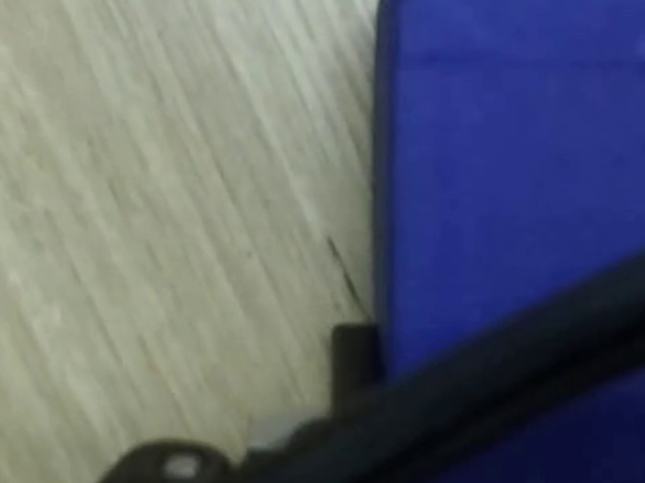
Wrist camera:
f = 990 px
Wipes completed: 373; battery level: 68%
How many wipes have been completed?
373 wipes
Can you tell how much farther the camera is from the spot at pixel x=45, y=191 than from the spot at pixel x=638, y=139? Use cm. Answer in JSON.
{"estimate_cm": 4.2}
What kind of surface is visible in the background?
It is a pale surface with a streaky, wood-like grain.
Tell me if the bluish-purple rectangular duster near x=562, y=127 is farther away than the spot at pixel x=121, y=225. Answer in JSON.
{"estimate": false}
Depth to the spot at pixel x=567, y=170, please. Use cm. Answer in JSON.
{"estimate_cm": 13.6}
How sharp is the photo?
Blurry and soft
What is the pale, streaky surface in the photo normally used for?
Putting things on or walking on
